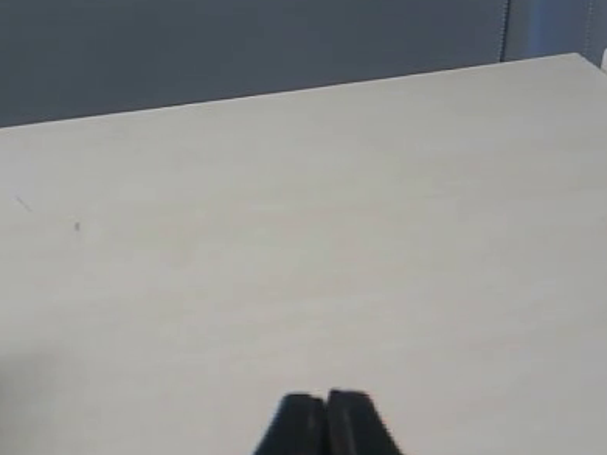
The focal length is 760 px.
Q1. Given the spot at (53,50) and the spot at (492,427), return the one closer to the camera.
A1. That would be the spot at (492,427).

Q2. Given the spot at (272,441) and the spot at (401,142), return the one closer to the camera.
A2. That would be the spot at (272,441).

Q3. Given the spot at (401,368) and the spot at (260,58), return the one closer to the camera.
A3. That would be the spot at (401,368).

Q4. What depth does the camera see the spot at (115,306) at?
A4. I'd say 44.3 cm.

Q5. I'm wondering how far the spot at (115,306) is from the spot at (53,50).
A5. About 56.0 cm.

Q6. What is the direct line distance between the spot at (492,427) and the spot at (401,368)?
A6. Approximately 5.6 cm.

